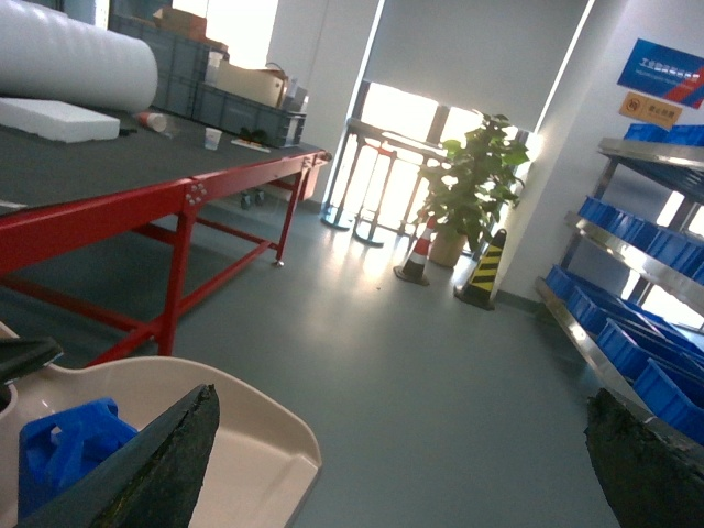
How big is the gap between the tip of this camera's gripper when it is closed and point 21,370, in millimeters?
261

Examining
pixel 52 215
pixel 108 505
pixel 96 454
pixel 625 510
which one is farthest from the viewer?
pixel 52 215

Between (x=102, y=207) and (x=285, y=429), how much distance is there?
0.917m

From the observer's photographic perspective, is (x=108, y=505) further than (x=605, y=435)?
No

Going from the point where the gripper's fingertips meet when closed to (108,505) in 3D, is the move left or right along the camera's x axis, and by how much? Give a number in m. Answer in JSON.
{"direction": "left", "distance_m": 0.046}

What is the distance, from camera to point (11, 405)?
24.5 cm

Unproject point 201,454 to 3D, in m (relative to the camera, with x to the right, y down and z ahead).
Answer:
(-0.032, 0.037, 0.089)

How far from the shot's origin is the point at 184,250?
1513mm

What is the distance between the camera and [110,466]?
0.071m

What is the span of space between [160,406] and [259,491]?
93 millimetres

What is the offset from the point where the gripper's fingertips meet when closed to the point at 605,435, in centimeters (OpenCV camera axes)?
(3.9, 0.9, -1.3)

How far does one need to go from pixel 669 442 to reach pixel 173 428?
85 mm

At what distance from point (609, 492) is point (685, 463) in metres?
0.024

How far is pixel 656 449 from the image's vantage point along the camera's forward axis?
0.075 meters

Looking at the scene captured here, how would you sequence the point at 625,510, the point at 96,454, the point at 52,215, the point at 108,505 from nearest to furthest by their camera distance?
the point at 108,505 < the point at 625,510 < the point at 96,454 < the point at 52,215

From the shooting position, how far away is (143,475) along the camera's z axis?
7.0cm

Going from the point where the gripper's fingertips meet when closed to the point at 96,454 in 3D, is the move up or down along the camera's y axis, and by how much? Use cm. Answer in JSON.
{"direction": "down", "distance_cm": 7.3}

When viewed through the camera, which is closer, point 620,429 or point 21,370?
point 620,429

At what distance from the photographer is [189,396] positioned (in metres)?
0.090

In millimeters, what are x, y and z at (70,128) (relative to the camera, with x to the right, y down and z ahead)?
(-871, -433, 1314)

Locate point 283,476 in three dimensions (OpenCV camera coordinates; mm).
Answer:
(-56, 145, 312)

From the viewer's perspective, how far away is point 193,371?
13.35 inches

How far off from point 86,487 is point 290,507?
0.260 meters

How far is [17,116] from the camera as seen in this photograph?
1.265 meters

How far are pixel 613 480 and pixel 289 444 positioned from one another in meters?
0.279

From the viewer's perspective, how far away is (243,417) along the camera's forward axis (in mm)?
332

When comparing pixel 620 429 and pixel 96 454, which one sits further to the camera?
pixel 96 454
